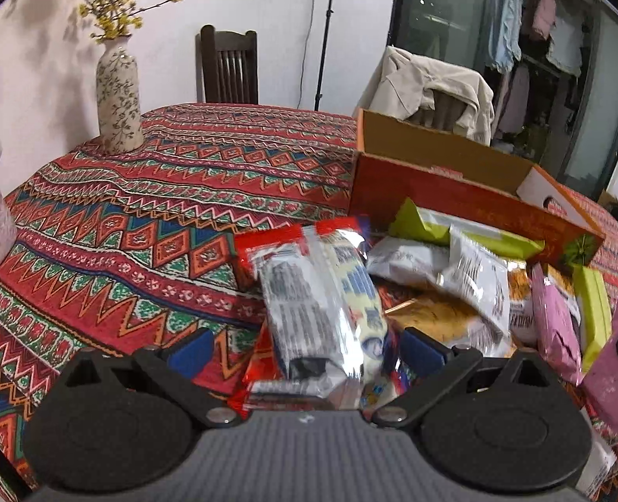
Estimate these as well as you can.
Estimate depth: the spot at (87, 148). (Unit: metres) Answer in JSON.
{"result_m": 0.370}
What's the camera depth reading for the open red cardboard box at (446, 192), in metres? Answer in JSON.
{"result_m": 0.235}
Which of these is closer to the viewer: the flowered vase at (118, 87) or the silver packet at (310, 310)? Answer in JSON.
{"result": "silver packet"}
From where this photo was taken, how far away is the spot at (414, 394), in metres? Answer in JSON.
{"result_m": 0.066}
Give the depth of the spot at (509, 130) relative to the camera. (Unit: metres) Answer in JSON.
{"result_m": 2.627}
What's the distance between the spot at (87, 148) and the spot at (503, 181), in metres? Answer in JSON.
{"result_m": 0.722}
So how far away from us is the spot at (503, 181) in this picture, in metres? Answer in JSON.
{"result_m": 0.423}
